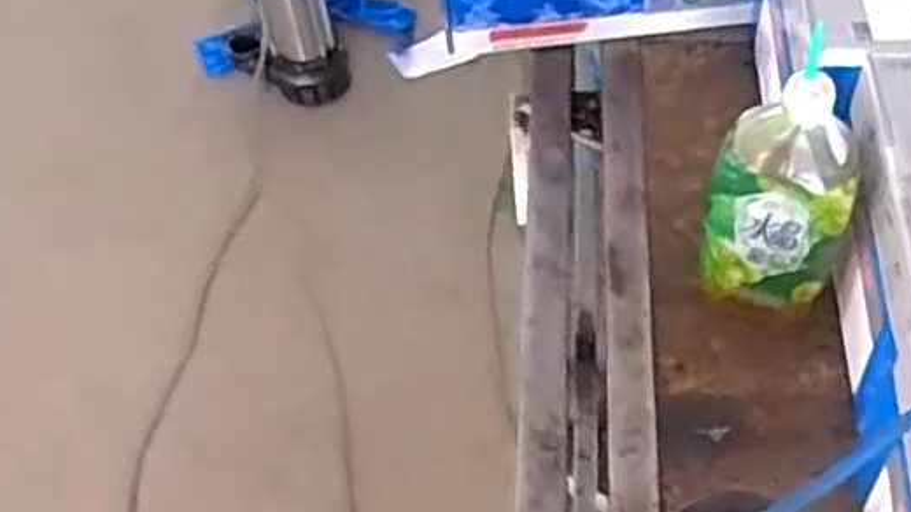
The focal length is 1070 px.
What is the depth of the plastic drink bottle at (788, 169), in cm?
76.9
